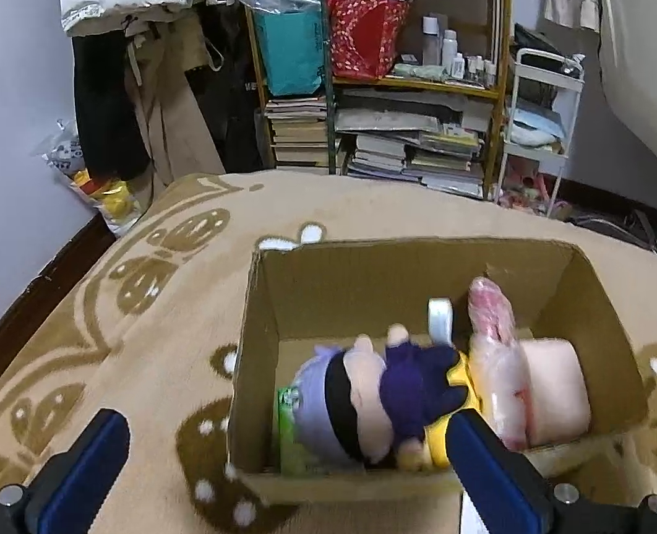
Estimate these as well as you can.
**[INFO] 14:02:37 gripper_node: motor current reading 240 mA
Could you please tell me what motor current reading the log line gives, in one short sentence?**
The motor current reading is 240 mA.

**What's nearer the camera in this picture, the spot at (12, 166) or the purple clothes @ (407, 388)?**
the purple clothes @ (407, 388)

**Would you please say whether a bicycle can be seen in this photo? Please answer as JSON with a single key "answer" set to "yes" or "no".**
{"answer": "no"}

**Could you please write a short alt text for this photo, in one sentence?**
A gripper reaches toward an open cardboard box holding a doll and other items on a patterned beige blanket.

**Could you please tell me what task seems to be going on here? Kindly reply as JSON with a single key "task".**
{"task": "placing items into a container or picking them out of it"}

